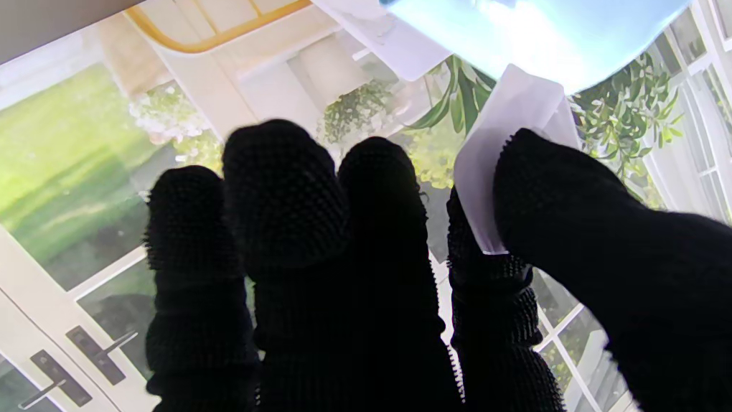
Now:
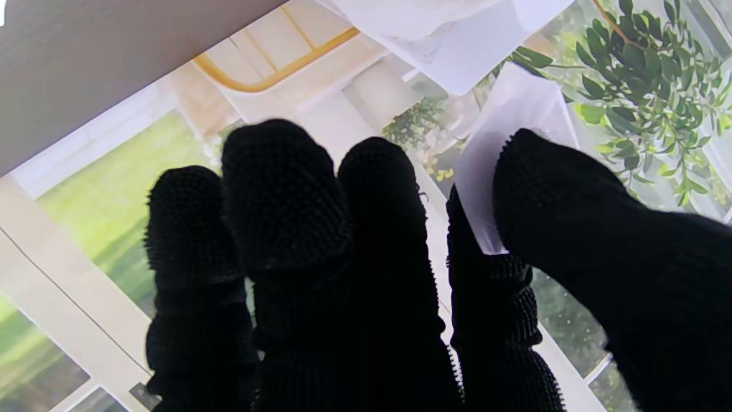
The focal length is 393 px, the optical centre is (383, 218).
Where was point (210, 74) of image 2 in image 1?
[143, 28]
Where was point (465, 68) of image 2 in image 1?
[419, 54]
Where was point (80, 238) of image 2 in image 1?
out of view
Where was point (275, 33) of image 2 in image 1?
out of view
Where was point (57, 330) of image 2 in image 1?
out of view
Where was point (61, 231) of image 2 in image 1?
out of view
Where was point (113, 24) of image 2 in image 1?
out of view
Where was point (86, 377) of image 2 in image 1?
out of view
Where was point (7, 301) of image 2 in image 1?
out of view
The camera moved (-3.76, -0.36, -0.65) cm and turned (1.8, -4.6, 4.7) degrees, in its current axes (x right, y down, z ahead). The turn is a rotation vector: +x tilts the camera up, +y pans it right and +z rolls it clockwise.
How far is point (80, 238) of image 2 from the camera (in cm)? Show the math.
Same point in image 1: out of view, so can't triangulate
Estimated depth ≈ 40.8 cm
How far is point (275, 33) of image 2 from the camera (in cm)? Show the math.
Same point in image 1: out of view, so can't triangulate
Estimated depth ≈ 44.9 cm
